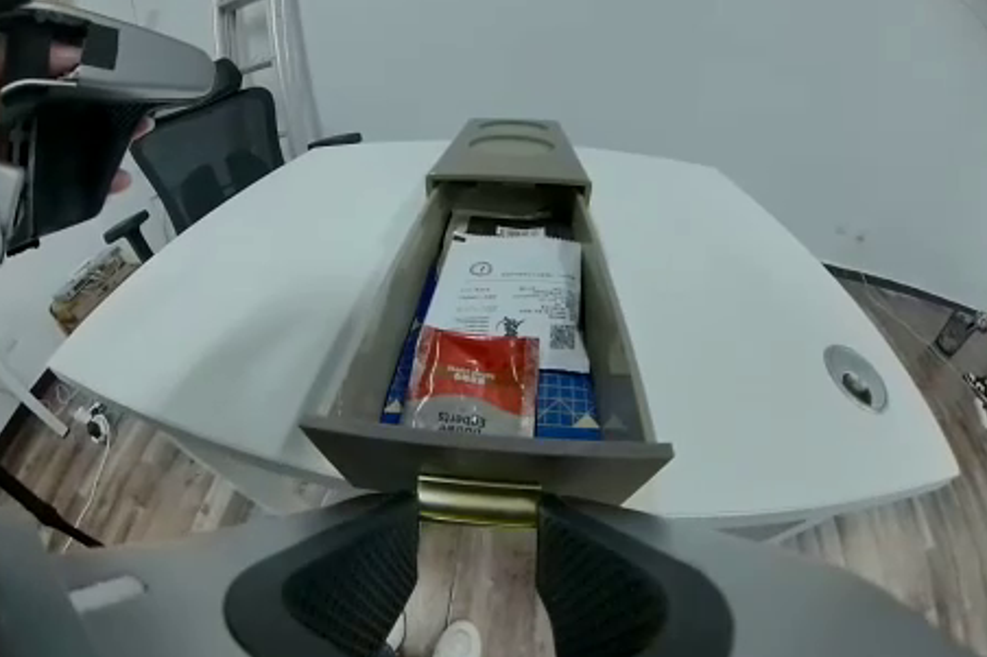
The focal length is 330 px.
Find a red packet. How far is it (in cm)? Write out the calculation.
Position in the image: (472, 378)
Endpoints: (412, 375), (535, 391)
Apparent size = √((535 − 412)² + (391 − 375)²) = 124 px
Actual size ≈ 5.4 cm
Distance = focal length × actual size / apparent size = 330 × 5.4 / 124 = 14.4 cm
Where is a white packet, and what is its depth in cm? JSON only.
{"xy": [509, 287], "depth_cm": 17.8}
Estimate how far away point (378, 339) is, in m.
0.137
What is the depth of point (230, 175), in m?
0.897
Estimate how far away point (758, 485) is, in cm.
12.6
